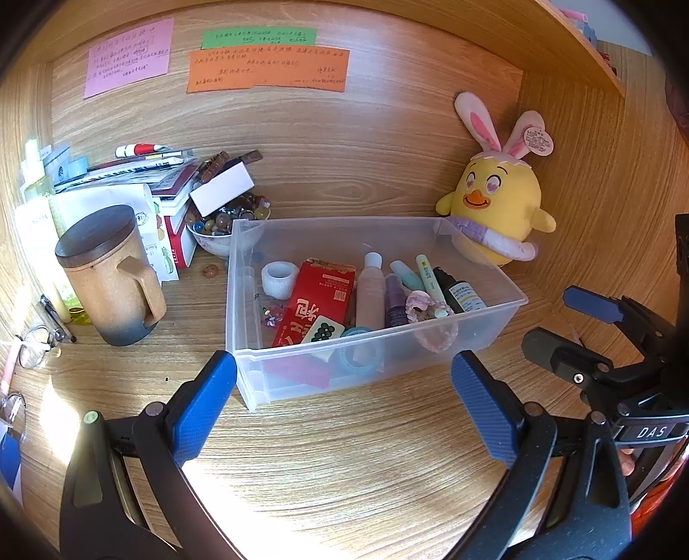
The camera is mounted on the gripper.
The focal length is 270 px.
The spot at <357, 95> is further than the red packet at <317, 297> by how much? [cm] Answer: 5 centimeters.
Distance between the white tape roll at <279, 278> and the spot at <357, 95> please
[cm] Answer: 27 centimeters.
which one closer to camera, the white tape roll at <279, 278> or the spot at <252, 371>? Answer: The spot at <252, 371>.
